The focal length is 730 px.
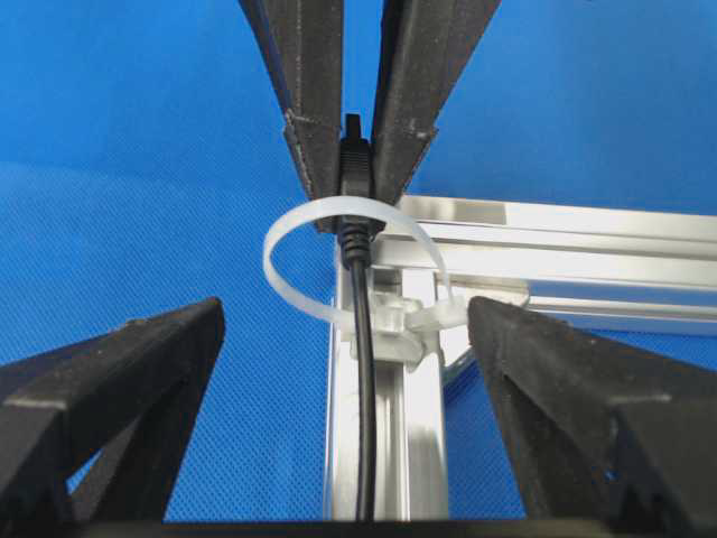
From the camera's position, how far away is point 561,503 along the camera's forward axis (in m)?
0.112

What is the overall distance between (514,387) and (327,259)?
0.124 m

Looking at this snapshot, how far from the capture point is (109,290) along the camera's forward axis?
9.25 inches

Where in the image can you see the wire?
[361,392]

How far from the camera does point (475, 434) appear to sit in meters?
0.215

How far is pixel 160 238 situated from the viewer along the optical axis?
248 millimetres

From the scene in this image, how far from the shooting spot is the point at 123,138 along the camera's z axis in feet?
0.901

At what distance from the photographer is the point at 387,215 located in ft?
0.501

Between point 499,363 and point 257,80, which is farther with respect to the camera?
point 257,80

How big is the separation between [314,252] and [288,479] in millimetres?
79

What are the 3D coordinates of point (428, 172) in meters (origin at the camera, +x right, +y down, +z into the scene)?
(0.028, -0.040, 0.274)

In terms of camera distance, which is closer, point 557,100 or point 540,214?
point 540,214

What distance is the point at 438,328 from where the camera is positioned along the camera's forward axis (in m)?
0.198

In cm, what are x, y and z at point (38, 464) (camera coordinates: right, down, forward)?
(-3.3, 1.9, 7.5)

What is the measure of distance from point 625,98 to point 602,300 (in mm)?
123

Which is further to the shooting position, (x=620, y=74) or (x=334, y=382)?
(x=620, y=74)

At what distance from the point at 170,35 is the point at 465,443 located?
0.213 meters

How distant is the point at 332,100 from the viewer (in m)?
0.144
